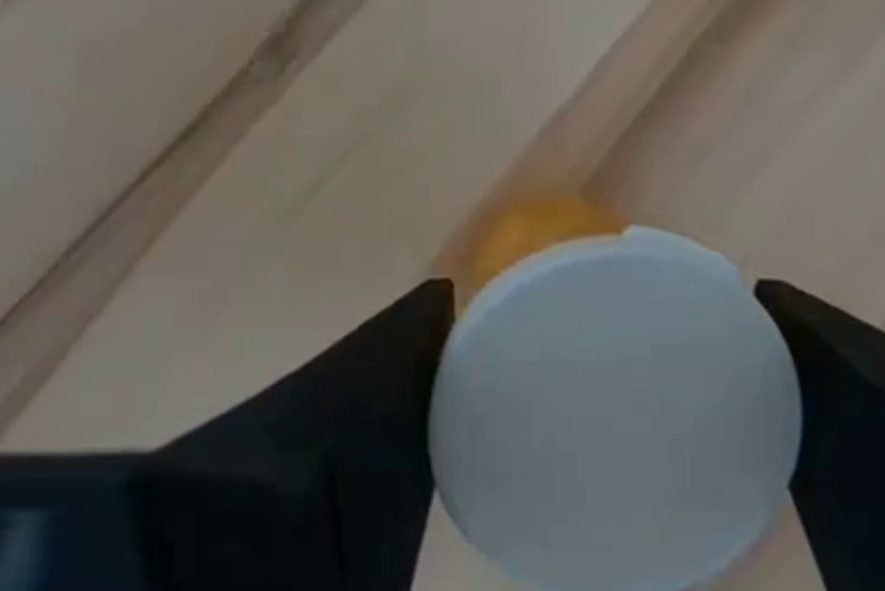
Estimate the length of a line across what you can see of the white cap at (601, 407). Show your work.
Physical size ≈ 4.4 cm
Edge pixels: (440, 360), (794, 464)
Size in pixels = √((794 - 440)² + (464 - 360)²) = 369 px
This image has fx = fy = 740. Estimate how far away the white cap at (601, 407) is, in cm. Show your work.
Distance from the camera = focal length × physical size / size in pixels = 740 × 4.4 / 369 = 8.8 cm
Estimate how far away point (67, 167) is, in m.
0.141
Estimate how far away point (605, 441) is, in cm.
8.7
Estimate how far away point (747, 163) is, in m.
0.164
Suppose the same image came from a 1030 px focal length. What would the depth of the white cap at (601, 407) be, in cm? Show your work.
Distance from the camera = focal length × physical size / size in pixels = 1030 × 4.4 / 369 = 12.3 cm
